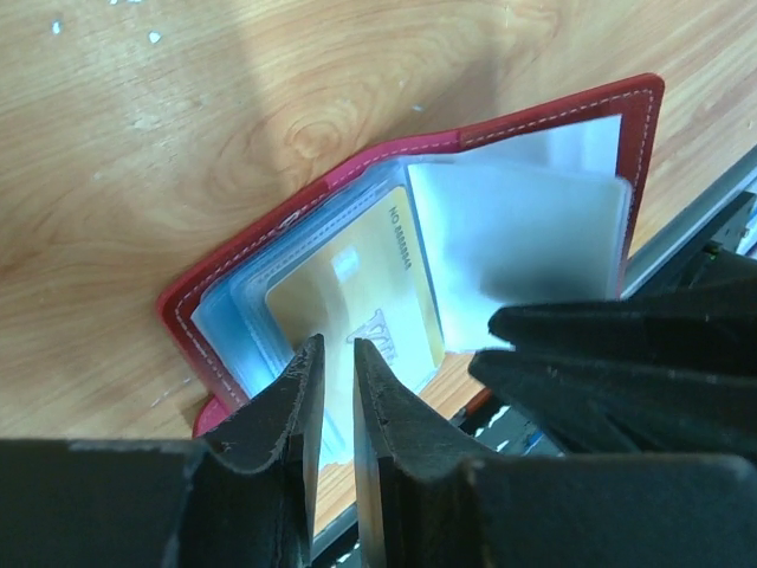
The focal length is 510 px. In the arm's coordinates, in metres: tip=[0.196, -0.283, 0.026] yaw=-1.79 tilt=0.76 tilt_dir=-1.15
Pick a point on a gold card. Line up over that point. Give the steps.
Gold card: pixel (353, 295)
Going straight down, the gripper lands at: (299, 320)
Gap right in the image ≈ 0.010 m
Gap up in the image ≈ 0.011 m
Image right, in the arm's axes = (cos(yaw), sin(yaw)) = (cos(-1.79), sin(-1.79)) = (-0.217, -0.976)
Image up, in the arm's axes = (-sin(yaw), cos(yaw)) = (0.976, -0.217)
Move = gap right * image right + gap up * image up = 0.010 * (-0.217, -0.976) + 0.011 * (0.976, -0.217) = (0.009, -0.012) m
Goal = tip + move = (0.196, -0.283) + (0.009, -0.012) = (0.205, -0.295) m
Length of the move = sqrt(0.009^2 + (-0.012)^2) = 0.015 m
Lined up before the move (within 0.02 m)? 0.015 < 0.02, so yes
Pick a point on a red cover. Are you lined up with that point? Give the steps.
Red cover: pixel (627, 97)
Going straight down, the gripper lands at: (299, 320)
Gap right in the image ≈ 0.078 m
Gap up in the image ≈ 0.068 m
Image right, in the arm's axes = (cos(yaw), sin(yaw)) = (cos(-1.79), sin(-1.79)) = (-0.217, -0.976)
Image up, in the arm's axes = (-sin(yaw), cos(yaw)) = (0.976, -0.217)
Move = gap right * image right + gap up * image up = 0.078 * (-0.217, -0.976) + 0.068 * (0.976, -0.217) = (0.049, -0.091) m
Goal = tip + move = (0.196, -0.283) + (0.049, -0.091) = (0.245, -0.374) m
Length of the move = sqrt(0.049^2 + (-0.091)^2) = 0.103 m
Lined up (within 0.02 m)? 0.103 >= 0.02, so no
